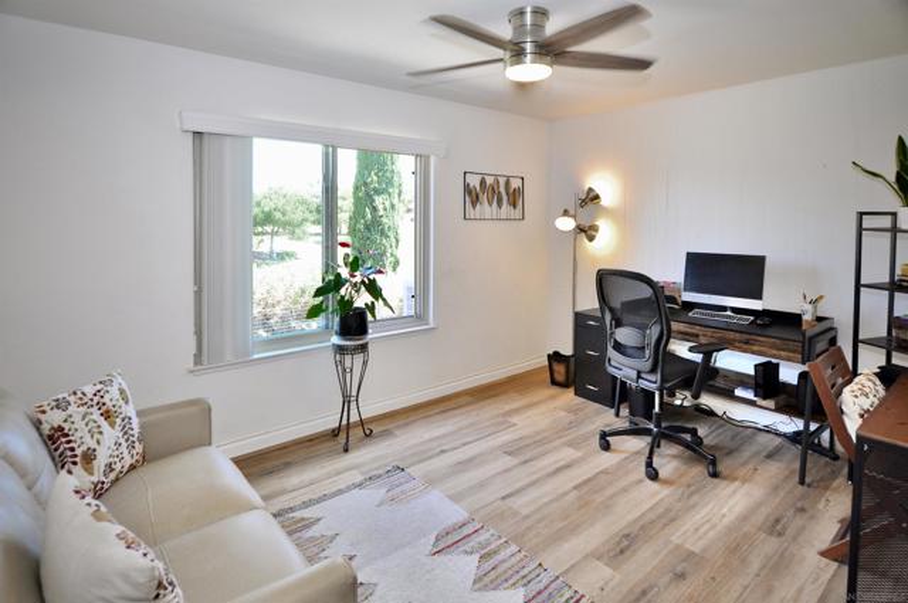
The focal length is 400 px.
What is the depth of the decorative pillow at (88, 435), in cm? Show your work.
Edges: (59, 394), (102, 495)
True size ≈ 44.6 cm
Size in the image = √((102 − 59)² + (495 − 394)²) = 110 px
Depth = focal length × true size ÷ size in the image = 400 × 44.6 ÷ 110 = 162.2 cm
